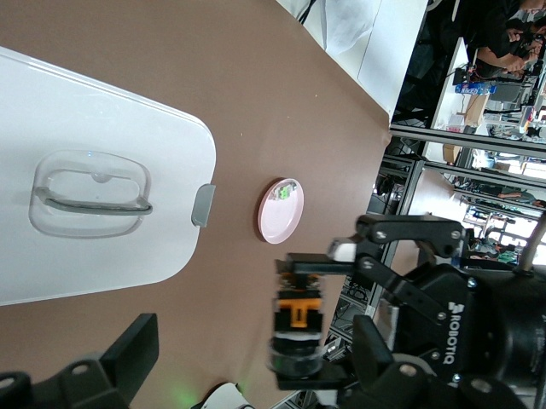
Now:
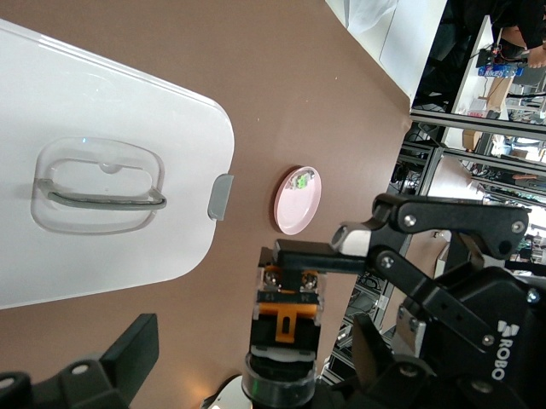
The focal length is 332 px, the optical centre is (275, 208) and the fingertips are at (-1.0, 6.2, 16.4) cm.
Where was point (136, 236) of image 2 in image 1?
[126, 240]
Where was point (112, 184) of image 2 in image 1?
[102, 192]
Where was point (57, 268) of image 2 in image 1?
[52, 269]
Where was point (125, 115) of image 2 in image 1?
[115, 130]
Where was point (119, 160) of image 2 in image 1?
[109, 171]
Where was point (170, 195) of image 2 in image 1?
[156, 203]
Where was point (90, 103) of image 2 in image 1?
[84, 120]
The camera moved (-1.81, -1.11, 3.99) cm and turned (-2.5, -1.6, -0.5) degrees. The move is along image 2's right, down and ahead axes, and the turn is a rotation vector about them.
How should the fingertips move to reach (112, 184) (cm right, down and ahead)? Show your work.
Same point in image 1: (102, 192)
Lens distortion: small
Without the rotation = (102, 192) rotated by (2.5, 1.6, 0.5) degrees = (113, 176)
Shift in y = 176 - 184 = -8 px, too small to triangulate
Depth by eye ~ 33.3 cm
Right of the camera ~ -16.6 cm
Down from the camera ~ -2.4 cm
Offset = (right, down, depth) - fingertips = (-16.6, -2.4, 33.3) - (-1.0, 6.2, 16.4) = (-15.6, -8.6, 16.9) cm
Would closing now pinch that exact spot? no
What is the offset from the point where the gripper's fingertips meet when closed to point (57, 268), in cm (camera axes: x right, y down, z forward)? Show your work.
Same point in image 1: (52, 269)
Lens distortion: small
Without the rotation = (52, 269) rotated by (2.5, 1.6, 0.5) degrees = (66, 251)
Shift in y = 251 - 268 = -17 px
Pixels from centre = 251 - 208 = 43 px
Depth = (focal length * move down - pixels from centre * move ahead) / shift = (332 * (-1.11) - 43 * 3.99) / (-17) = (-368.52 - 171.57) / (-17) = -540.09 / (-17) = 31.8 cm
Right of the camera ~ -21.2 cm
Down from the camera ~ 5.9 cm
Offset = (right, down, depth) - fingertips = (-21.2, 5.9, 31.8) - (-1.0, 6.2, 16.4) = (-20.2, -0.3, 15.4) cm
Would closing now pinch that exact spot? no
